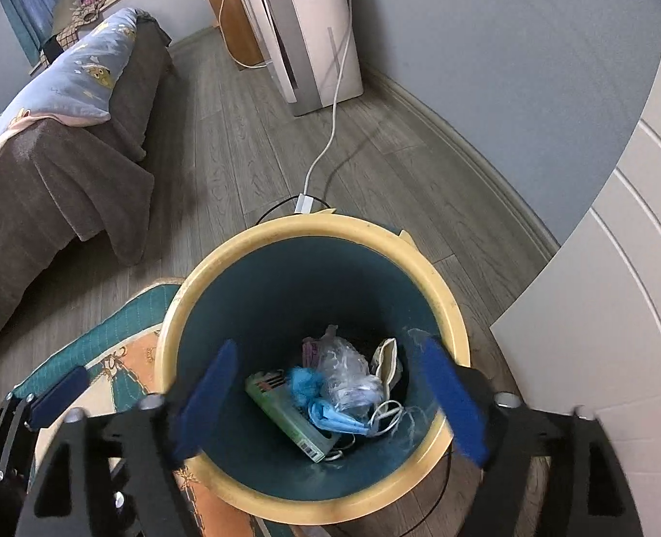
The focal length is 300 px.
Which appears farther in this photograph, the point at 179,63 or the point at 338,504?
the point at 179,63

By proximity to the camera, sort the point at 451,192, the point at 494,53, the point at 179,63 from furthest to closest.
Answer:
the point at 179,63, the point at 451,192, the point at 494,53

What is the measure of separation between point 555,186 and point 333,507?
49.4cm

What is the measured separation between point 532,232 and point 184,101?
1432mm

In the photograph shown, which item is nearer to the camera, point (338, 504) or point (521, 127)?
point (338, 504)

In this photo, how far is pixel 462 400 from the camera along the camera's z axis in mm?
75

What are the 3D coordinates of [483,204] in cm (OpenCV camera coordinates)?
(31.5, -13.2, 54.4)

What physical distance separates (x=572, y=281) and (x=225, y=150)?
0.885m

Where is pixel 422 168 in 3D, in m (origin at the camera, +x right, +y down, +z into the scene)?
(0.206, -0.223, 0.620)

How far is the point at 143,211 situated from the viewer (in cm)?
69.2

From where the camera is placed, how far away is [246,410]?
1.035 ft

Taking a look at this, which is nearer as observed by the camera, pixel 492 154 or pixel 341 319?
pixel 341 319

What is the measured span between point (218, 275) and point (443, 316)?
0.658 feet

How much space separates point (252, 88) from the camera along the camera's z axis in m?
0.996

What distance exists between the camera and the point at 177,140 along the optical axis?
91.9 centimetres

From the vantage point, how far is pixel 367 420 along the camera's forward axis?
0.314m

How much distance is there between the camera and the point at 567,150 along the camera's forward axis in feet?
0.962

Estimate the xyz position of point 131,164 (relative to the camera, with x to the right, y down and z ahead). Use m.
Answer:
(-0.526, -0.274, 0.623)

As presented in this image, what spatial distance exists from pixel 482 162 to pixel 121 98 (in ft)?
3.517

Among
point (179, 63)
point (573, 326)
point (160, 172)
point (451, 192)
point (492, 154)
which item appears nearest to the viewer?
point (573, 326)

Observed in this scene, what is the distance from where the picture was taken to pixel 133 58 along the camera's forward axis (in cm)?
80.7

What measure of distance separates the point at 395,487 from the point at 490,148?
557 mm

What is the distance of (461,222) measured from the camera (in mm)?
536
